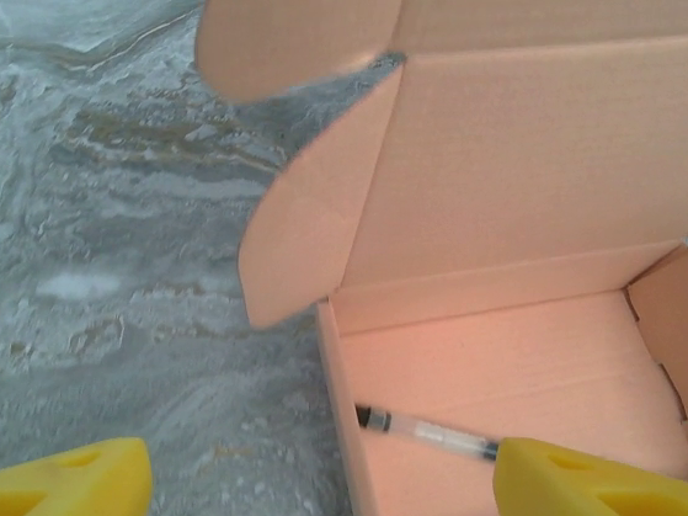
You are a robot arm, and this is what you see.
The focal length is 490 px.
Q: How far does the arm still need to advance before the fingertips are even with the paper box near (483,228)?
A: 2.7 inches
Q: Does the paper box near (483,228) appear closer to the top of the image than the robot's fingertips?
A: Yes
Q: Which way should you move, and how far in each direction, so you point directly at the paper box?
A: Right: 1.9 inches, up: 1.0 inches
